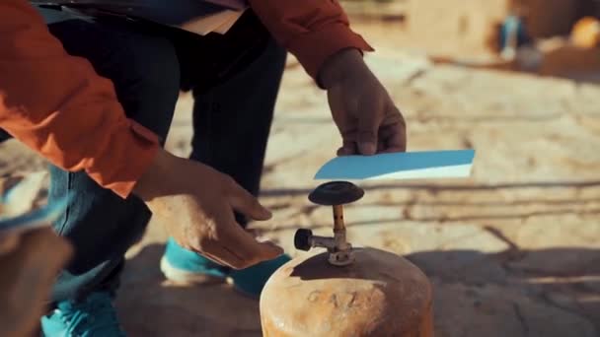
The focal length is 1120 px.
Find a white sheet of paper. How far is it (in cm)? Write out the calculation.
Location: (400, 166)
Edge pixels: (317, 171), (471, 162)
Apparent size = √((471 - 317)² + (171 - 162)²) = 154 px
Real size ≈ 21.0 cm
Depth = focal length × real size / apparent size = 1120 × 21.0 / 154 = 152.7 cm
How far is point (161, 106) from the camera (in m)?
1.629
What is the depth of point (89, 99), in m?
1.412
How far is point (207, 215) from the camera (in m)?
1.423
